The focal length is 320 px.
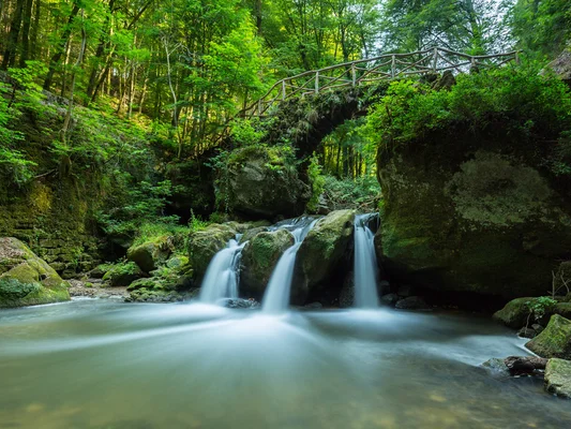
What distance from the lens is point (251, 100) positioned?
15.0m

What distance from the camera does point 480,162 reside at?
5.61m

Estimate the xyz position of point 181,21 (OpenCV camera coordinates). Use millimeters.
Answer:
(-4088, -7559, 12473)

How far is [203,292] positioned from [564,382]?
20.1 ft

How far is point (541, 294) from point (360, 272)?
301 centimetres

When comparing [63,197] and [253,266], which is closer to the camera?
[253,266]

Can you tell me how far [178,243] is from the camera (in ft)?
30.1

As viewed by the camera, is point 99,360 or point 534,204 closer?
point 99,360

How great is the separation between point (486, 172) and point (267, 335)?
4.60m

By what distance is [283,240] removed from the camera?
687cm

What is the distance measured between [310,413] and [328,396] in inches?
13.0

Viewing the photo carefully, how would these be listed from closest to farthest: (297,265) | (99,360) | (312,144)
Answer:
(99,360)
(297,265)
(312,144)

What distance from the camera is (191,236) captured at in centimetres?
787

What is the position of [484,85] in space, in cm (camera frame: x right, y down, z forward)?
(336, -218, 539)

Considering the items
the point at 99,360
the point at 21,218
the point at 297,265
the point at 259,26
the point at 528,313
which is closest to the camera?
the point at 99,360

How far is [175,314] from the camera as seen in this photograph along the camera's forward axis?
5.72m

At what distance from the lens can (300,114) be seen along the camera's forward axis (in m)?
11.3

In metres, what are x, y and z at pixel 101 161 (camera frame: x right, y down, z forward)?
(-5.68, -1.63, 9.76)

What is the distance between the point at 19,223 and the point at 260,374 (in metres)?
7.79

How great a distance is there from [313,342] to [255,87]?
33.5ft

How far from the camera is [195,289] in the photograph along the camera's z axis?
292 inches

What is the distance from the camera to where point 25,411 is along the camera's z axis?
2112 mm
